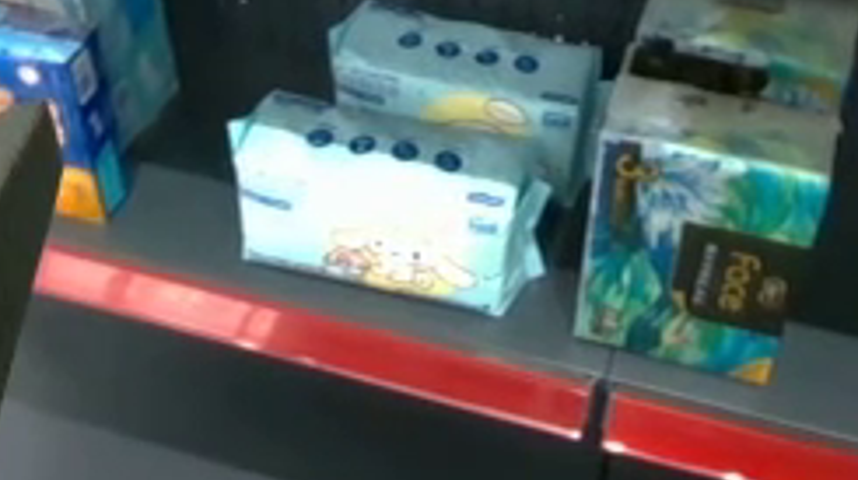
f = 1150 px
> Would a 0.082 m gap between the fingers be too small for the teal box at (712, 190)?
Yes.
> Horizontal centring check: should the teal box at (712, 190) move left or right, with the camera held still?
left
